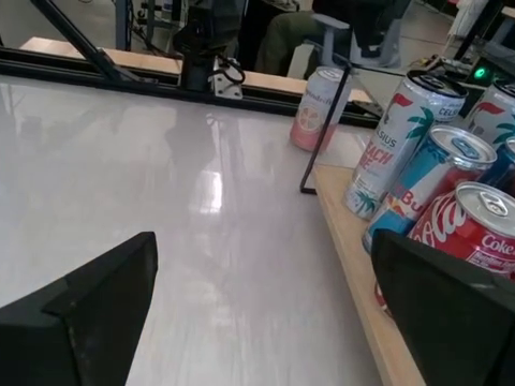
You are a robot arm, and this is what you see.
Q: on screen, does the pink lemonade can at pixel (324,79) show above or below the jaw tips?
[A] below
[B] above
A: B
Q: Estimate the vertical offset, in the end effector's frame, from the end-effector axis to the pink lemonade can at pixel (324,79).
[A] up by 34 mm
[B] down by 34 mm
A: A
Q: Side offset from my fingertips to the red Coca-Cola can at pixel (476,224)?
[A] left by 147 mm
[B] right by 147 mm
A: B
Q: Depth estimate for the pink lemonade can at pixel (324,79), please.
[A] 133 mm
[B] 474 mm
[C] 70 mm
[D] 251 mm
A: B
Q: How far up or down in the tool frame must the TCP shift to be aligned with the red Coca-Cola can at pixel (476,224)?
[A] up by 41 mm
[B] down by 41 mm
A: B
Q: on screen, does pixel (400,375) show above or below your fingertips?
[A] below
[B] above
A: A
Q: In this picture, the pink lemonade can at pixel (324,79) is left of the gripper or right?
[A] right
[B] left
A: A
